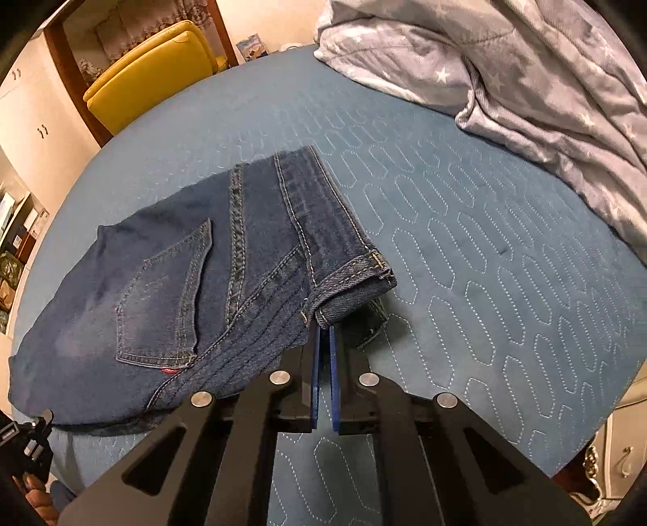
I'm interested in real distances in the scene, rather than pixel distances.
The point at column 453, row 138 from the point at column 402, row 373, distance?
0.299 meters
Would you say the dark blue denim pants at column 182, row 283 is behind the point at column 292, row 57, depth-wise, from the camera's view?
nope
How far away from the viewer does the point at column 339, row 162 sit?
0.284 meters
